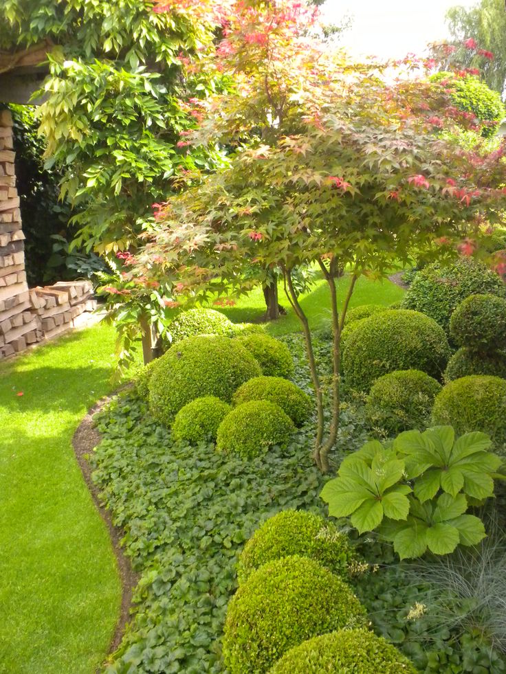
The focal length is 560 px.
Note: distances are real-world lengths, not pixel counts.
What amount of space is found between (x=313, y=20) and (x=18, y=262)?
211 inches

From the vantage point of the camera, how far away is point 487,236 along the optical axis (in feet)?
9.18

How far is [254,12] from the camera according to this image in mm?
3258

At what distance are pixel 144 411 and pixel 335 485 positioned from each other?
107 inches

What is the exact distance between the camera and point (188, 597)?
2926 millimetres

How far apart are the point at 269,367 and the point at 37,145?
239 inches

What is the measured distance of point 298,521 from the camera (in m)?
2.91

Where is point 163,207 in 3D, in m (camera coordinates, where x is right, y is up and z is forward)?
(-0.70, 1.02, 4.38)

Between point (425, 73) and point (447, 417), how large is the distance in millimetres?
2206

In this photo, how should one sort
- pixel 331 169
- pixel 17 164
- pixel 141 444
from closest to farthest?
pixel 331 169 < pixel 141 444 < pixel 17 164

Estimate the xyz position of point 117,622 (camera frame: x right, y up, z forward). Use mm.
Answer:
(-754, -1587, 3094)

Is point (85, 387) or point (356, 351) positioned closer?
point (356, 351)

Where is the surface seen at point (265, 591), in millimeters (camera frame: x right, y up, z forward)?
(56, -1128, 2465)

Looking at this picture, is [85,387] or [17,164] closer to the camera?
[85,387]

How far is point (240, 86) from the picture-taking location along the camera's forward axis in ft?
11.2

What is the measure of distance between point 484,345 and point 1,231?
590 cm

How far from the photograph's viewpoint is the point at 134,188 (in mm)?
5707

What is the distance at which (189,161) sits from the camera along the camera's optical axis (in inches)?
226

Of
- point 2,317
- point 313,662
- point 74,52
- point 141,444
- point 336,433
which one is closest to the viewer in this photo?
point 313,662

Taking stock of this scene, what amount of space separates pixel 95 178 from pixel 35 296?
2.75 m

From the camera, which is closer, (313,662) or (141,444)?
(313,662)

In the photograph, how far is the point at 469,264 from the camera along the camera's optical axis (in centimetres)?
586

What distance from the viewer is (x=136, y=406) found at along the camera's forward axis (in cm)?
539
